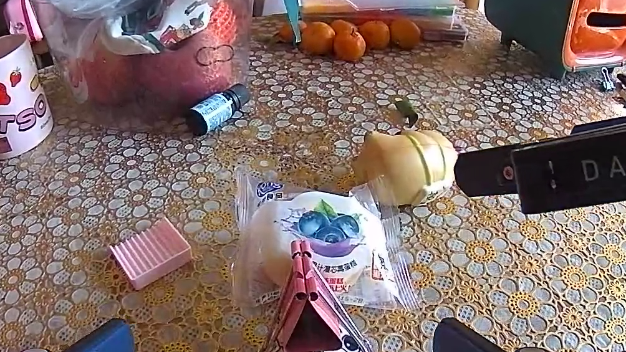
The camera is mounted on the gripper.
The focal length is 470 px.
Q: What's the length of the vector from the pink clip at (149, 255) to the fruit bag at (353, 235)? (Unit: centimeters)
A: Around 12.6cm.
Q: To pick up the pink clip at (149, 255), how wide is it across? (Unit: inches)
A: Probably around 1.7in.
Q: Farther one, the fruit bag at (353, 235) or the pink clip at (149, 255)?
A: I'd go with the pink clip.
